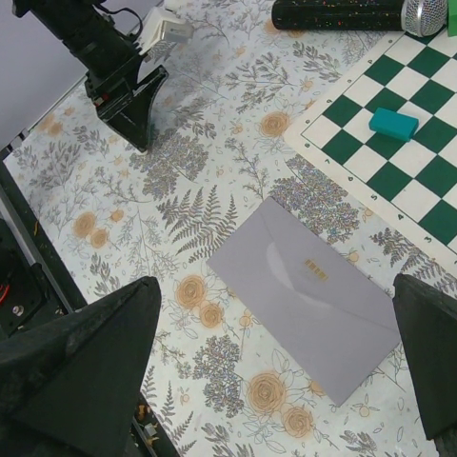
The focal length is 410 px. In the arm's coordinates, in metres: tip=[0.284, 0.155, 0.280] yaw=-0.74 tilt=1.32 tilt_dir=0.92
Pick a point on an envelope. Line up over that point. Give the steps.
Envelope: at (323, 308)
Going straight down, the gripper lands at: (376, 366)
Offset right in the image: about -0.048 m
Offset up in the image: about 0.059 m
Image right, in the arm's axes = (cos(yaw), sin(yaw)) = (cos(-0.74), sin(-0.74)) = (0.738, -0.674)
Image up, in the arm's axes = (-sin(yaw), cos(yaw)) = (0.674, 0.738)
Move = offset right * image right + offset up * image up = -0.048 * (0.738, -0.674) + 0.059 * (0.674, 0.738) = (0.004, 0.076) m
Goal = tip + move = (0.284, 0.155) + (0.004, 0.076) = (0.288, 0.231) m
Distance to move = sqrt(0.004^2 + 0.076^2) = 0.076 m
Lined up before the move (within 0.02 m)? 0.076 >= 0.02, so no
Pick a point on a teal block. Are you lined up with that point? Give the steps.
Teal block: at (393, 124)
Going straight down, the gripper lands at: (376, 366)
Offset right in the image: about 0.046 m
Offset up in the image: about 0.256 m
Image right, in the arm's axes = (cos(yaw), sin(yaw)) = (cos(-0.74), sin(-0.74)) = (0.738, -0.674)
Image up, in the arm's axes = (-sin(yaw), cos(yaw)) = (0.674, 0.738)
Move = offset right * image right + offset up * image up = 0.046 * (0.738, -0.674) + 0.256 * (0.674, 0.738) = (0.206, 0.158) m
Goal = tip + move = (0.284, 0.155) + (0.206, 0.158) = (0.490, 0.313) m
Distance to move = sqrt(0.206^2 + 0.158^2) = 0.260 m
Lined up (within 0.02 m)? 0.260 >= 0.02, so no
